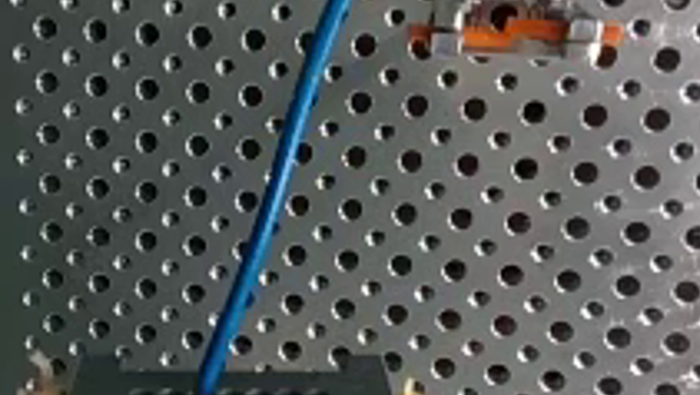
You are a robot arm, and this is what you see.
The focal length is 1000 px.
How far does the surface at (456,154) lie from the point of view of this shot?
14.6 inches.
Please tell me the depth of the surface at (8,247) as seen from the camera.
15.6 inches.
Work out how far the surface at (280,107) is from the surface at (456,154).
2.6 inches.
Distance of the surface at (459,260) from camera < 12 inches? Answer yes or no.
No.
